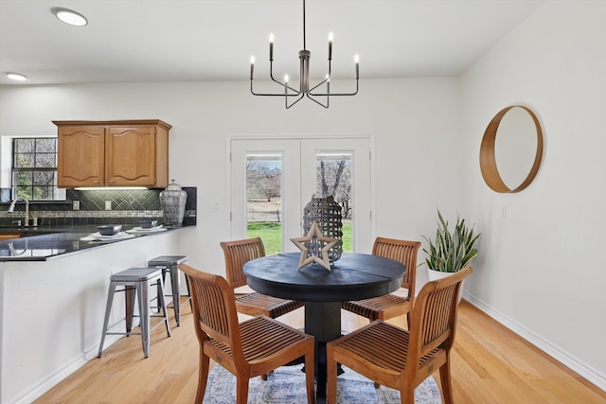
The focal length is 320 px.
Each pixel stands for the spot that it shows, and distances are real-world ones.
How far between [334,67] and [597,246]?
2.85 m

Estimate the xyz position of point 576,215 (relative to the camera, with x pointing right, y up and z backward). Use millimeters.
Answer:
(1926, -93, -2242)

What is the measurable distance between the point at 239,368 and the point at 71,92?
435 centimetres

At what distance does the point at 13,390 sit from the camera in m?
1.78

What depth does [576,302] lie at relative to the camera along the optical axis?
2.23 metres

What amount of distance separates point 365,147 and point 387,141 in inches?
10.9

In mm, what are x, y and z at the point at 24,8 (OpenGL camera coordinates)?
(-2226, 1542, -2539)

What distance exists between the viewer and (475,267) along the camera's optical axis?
359cm

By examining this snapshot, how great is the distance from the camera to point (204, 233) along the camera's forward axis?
4039 mm

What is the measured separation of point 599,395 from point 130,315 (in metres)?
3.40

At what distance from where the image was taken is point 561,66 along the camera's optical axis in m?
2.35

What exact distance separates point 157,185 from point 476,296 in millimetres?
3899

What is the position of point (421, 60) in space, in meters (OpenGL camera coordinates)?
(1.30, 1.55, -3.47)

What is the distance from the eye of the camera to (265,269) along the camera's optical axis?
1.93 meters

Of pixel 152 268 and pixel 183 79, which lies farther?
pixel 183 79

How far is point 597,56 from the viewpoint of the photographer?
2.06 meters

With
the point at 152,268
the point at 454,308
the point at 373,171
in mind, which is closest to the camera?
the point at 454,308

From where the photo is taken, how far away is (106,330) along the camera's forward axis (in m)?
2.43

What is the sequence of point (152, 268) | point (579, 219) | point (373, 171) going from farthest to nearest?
point (373, 171) > point (152, 268) > point (579, 219)

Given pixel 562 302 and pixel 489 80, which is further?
pixel 489 80

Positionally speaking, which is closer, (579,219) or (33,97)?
(579,219)

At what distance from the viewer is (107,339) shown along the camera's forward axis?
8.61ft

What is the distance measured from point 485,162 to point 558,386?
2.05 m
